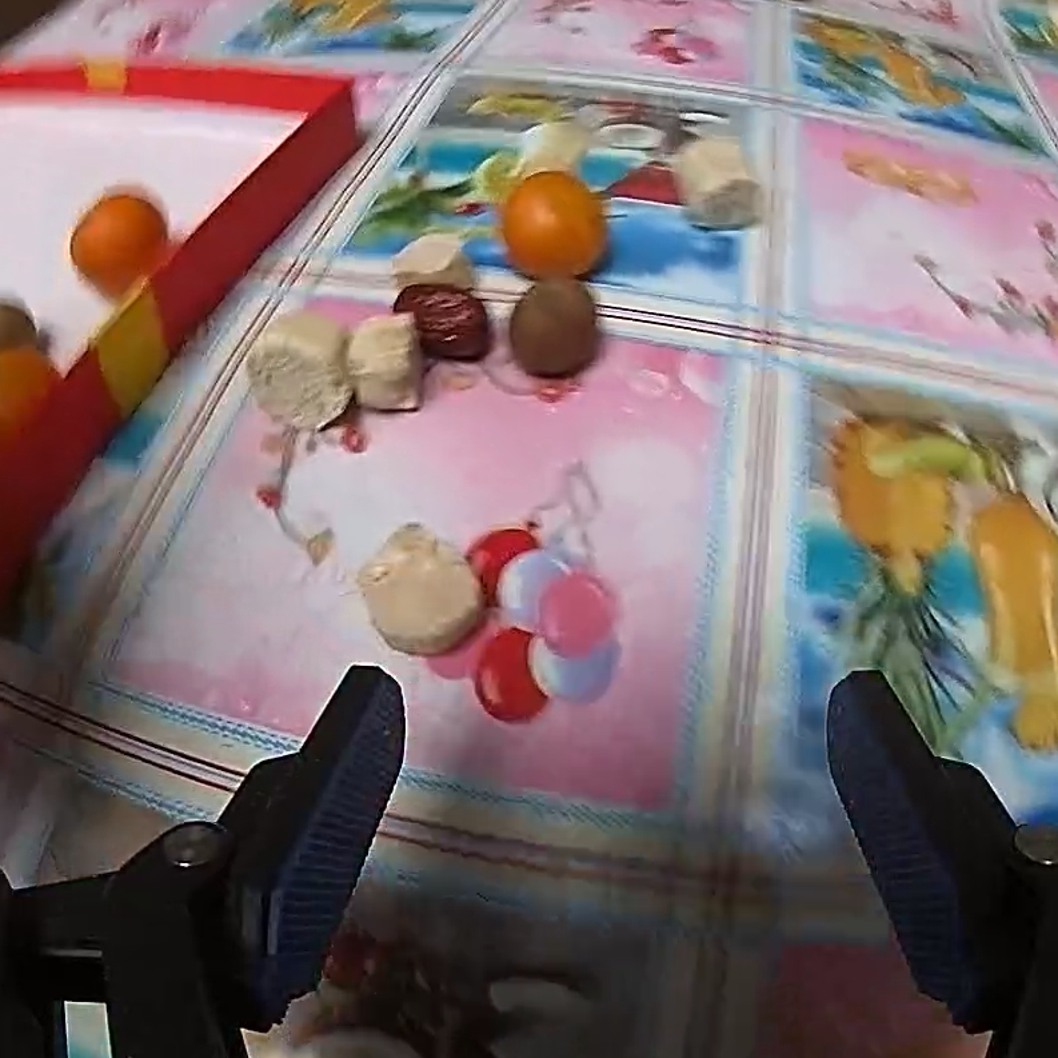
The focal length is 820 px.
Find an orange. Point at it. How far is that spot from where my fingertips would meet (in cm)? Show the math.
Where the fingertips would meet: pixel (616, 692), depth: about 12.9 cm
Orange: pixel (549, 215), depth: about 22.1 cm
Ahead = object depth - fingertip depth = 22.1 - 12.9 = 9.2 cm
Right of the fingertips: about -1.8 cm
Down from the fingertips: about -10.6 cm
Straight-line distance = sqrt(ahead^2 + right^2 + down^2) = sqrt(9.2^2 + (-1.8)^2 + (-10.6)^2) = 14.2 cm
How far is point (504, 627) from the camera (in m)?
0.168
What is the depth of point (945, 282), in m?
0.251
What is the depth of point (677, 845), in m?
0.140
